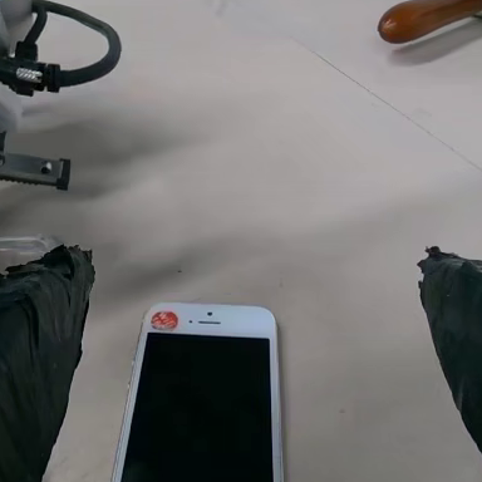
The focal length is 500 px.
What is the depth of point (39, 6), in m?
0.252
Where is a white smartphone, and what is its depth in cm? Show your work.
Pixel: (201, 427)
Endpoints: (123, 417), (281, 417)
Size in the image = 281 - 123 = 158 px
True size ≈ 5.5 cm
Depth = focal length · true size / size in the image = 500 · 5.5 / 158 = 17.4 cm
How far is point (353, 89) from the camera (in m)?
0.343
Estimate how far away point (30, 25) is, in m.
0.246
